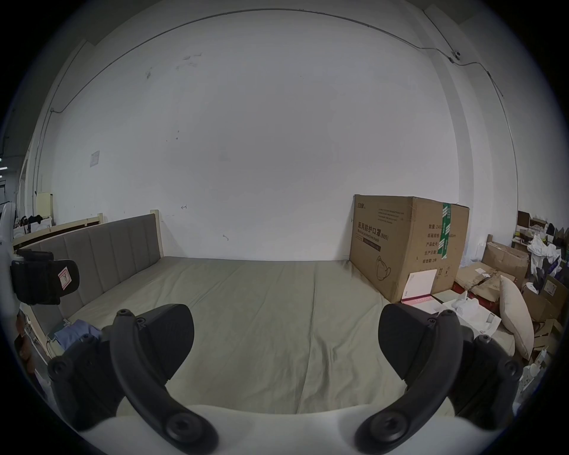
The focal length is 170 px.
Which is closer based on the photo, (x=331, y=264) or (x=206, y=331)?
(x=206, y=331)

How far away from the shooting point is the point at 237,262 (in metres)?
1.117

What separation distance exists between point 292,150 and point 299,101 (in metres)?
0.395

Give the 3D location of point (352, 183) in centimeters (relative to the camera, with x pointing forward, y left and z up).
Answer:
(110.9, -48.6, 31.5)

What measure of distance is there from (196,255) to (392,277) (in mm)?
1283

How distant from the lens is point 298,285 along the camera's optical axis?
83.3cm

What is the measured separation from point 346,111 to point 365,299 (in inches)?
48.71

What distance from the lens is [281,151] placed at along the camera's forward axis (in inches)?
41.82

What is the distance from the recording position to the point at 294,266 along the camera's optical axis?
1092mm

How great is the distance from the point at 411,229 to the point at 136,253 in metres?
1.520

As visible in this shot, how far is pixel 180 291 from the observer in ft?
2.251

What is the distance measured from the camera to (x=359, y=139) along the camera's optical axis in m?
1.041

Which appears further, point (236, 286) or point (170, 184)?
point (170, 184)

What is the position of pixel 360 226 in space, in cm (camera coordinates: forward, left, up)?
(104.8, -50.6, 1.1)

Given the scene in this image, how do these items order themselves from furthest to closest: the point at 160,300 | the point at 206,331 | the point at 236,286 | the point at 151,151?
the point at 151,151 > the point at 236,286 > the point at 160,300 > the point at 206,331

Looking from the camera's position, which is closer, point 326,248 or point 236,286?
point 236,286

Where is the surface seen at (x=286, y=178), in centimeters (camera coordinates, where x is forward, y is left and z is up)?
(109.8, -1.2, 33.3)

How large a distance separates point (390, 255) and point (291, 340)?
1.938 ft

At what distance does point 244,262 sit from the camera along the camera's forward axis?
1.120 metres

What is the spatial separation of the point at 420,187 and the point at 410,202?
831mm

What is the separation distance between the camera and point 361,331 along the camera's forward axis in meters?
0.485

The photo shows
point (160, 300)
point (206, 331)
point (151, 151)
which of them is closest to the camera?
point (206, 331)

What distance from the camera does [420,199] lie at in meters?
0.545
